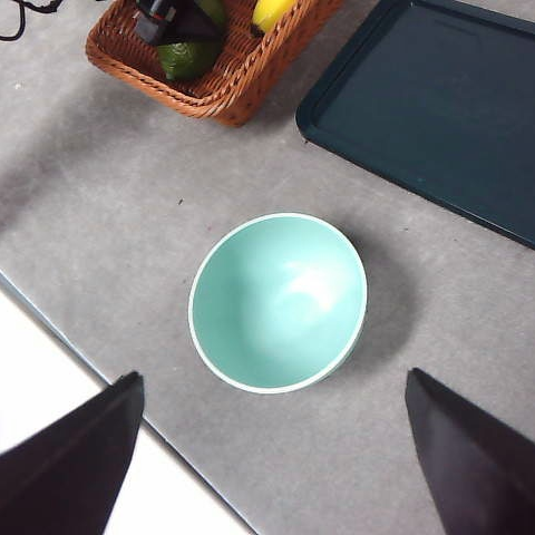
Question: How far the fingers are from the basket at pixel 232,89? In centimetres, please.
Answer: 31.4

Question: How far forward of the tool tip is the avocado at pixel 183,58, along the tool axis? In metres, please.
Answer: 0.380

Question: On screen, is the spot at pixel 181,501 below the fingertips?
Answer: yes

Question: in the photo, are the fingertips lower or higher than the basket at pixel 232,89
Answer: lower

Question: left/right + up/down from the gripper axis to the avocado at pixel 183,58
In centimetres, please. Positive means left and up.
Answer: +8.1, +8.2

